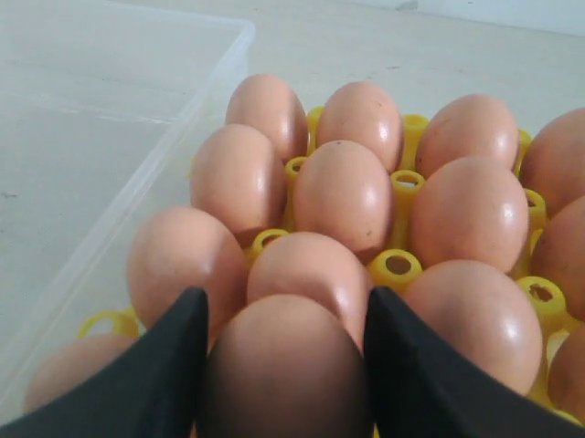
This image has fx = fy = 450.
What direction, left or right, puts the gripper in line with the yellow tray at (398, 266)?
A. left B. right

B.

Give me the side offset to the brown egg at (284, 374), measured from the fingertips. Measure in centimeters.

0.1 centimeters left.

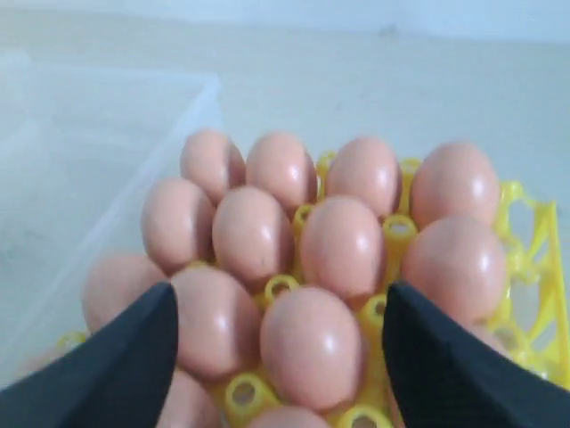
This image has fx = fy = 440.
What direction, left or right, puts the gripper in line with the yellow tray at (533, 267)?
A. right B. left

A.

